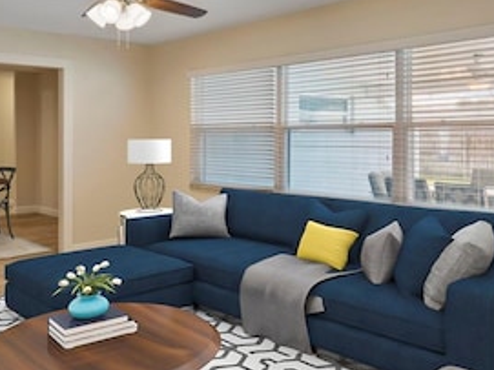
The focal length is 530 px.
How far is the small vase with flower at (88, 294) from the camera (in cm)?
262.1
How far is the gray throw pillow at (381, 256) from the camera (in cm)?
328.7
